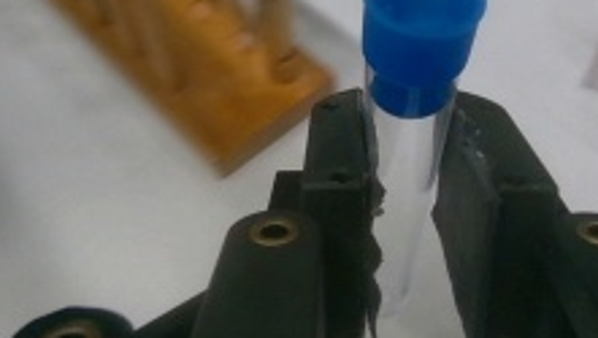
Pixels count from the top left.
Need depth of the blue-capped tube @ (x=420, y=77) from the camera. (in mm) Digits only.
65
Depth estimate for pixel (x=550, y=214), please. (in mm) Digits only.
73
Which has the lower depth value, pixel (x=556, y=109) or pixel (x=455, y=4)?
pixel (x=455, y=4)
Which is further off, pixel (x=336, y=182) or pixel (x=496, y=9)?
pixel (x=496, y=9)
